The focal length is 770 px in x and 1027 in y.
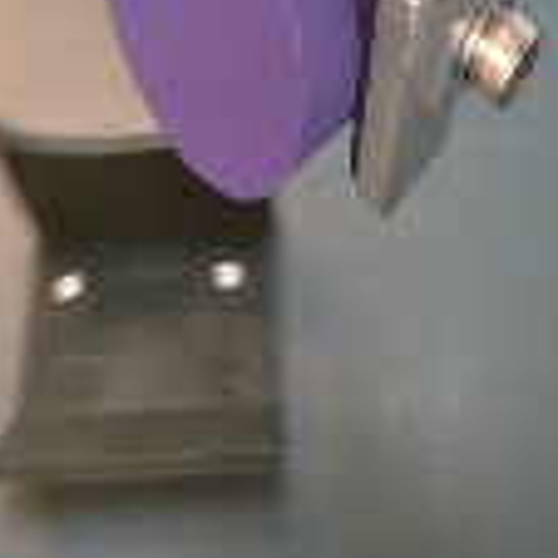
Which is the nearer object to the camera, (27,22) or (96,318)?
(96,318)

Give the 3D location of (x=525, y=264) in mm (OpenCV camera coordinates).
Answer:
(113, -6, 358)

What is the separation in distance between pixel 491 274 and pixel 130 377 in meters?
0.167

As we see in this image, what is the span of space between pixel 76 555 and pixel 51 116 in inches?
6.99

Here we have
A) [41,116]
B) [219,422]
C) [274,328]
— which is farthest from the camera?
[41,116]

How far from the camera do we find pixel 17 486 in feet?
1.118

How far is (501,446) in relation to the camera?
0.331 meters

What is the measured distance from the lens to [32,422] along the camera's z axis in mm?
340

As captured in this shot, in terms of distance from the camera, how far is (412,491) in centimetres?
32.7

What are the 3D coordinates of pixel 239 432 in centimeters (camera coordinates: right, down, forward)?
(-1.6, 4.6, 31.6)

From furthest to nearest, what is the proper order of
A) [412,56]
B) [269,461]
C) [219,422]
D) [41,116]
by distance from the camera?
[41,116] → [219,422] → [269,461] → [412,56]

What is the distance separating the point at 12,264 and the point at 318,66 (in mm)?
301

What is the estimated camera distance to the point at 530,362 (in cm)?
34.2

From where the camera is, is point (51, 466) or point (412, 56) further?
point (51, 466)

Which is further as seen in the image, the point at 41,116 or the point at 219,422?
the point at 41,116

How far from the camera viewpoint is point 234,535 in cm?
32.6

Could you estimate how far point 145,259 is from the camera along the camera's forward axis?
14.42 inches

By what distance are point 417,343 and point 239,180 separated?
0.226 m

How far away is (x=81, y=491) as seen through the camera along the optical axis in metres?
0.337

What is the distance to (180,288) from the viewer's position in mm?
359

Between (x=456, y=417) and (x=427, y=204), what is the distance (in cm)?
8.0

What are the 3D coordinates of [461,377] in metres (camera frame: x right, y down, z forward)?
(0.079, 0.032, 0.342)

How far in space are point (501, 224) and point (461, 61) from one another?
26.5cm
